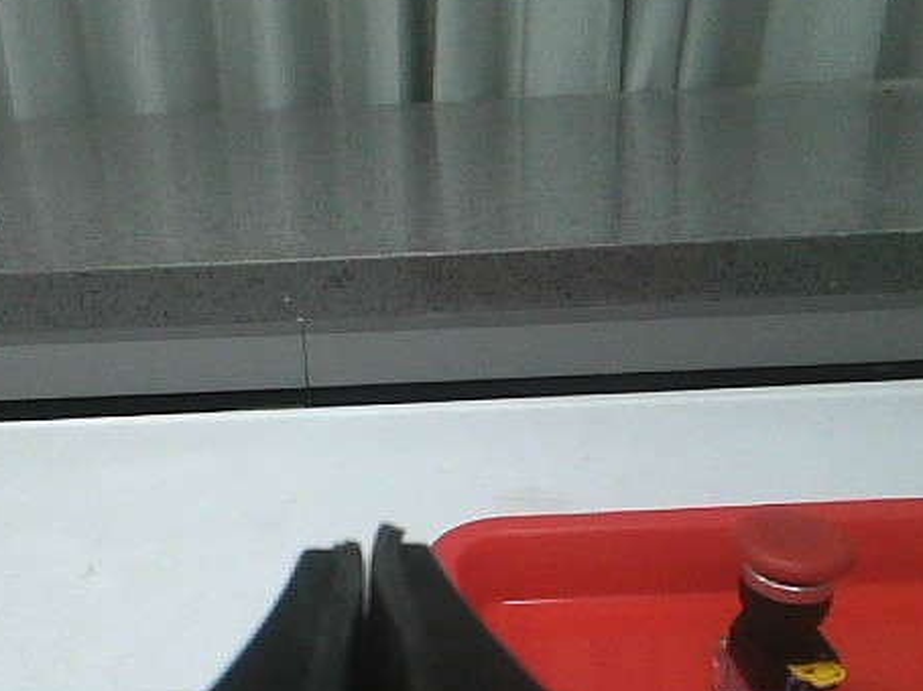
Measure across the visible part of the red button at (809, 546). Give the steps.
Physical size ≈ 3.5 cm
Edge pixels: (741, 546), (852, 546)
Size in pixels = 852 − 741 = 111 px
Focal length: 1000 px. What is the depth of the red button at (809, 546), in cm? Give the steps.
Depth = focal length × physical size / size in pixels = 1000 × 3.5 / 111 = 31.5 cm
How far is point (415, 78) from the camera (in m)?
1.13
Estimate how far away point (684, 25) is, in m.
1.10
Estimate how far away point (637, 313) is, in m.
0.61
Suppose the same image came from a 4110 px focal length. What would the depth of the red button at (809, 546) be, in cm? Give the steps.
Depth = focal length × physical size / size in pixels = 4110 × 3.5 / 111 = 129.6 cm
